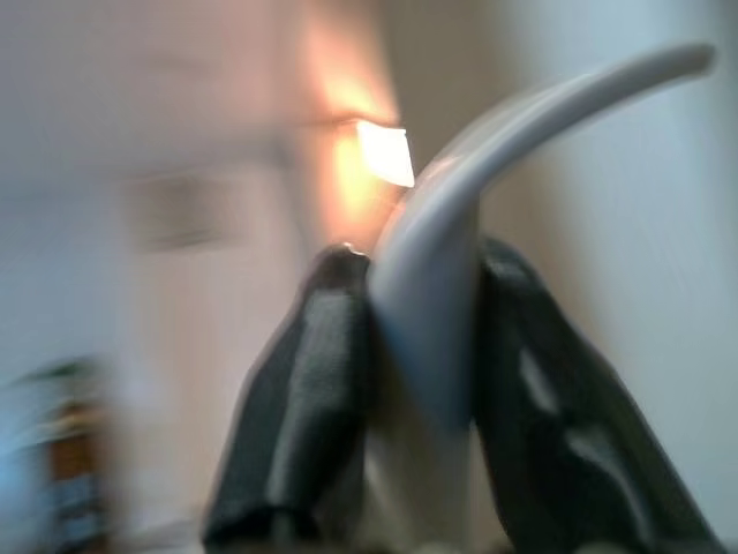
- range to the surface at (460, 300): 70 mm
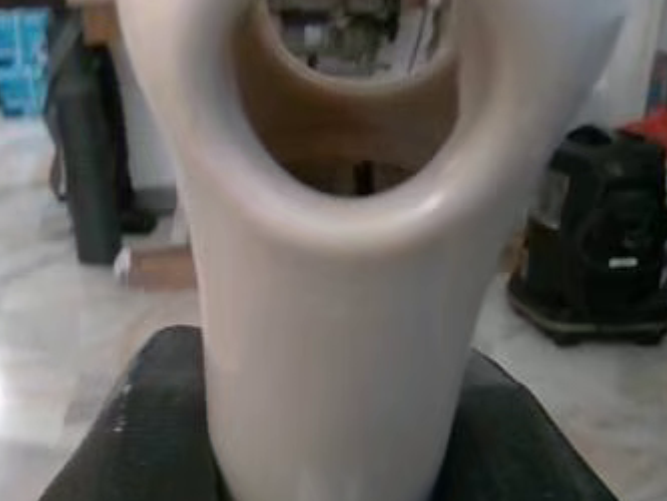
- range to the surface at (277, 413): 62 mm
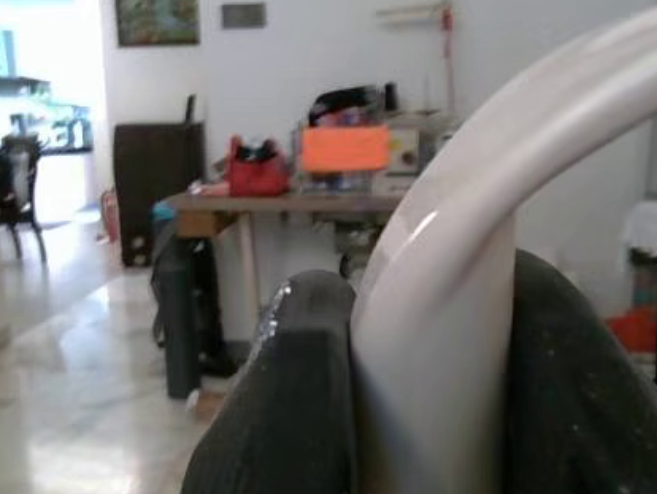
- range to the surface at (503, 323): 71 mm
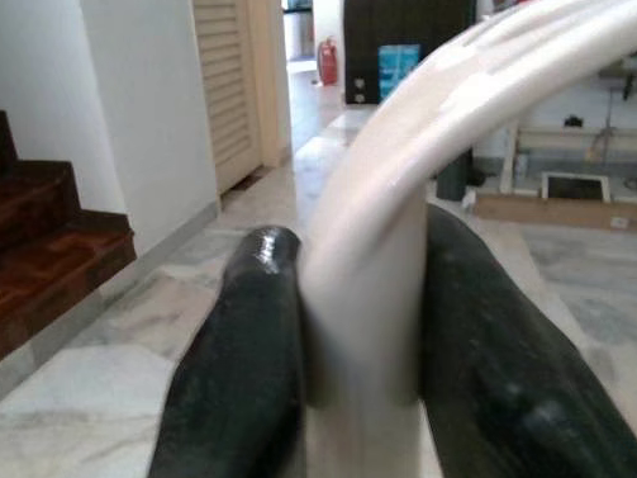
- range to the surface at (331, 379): 76 mm
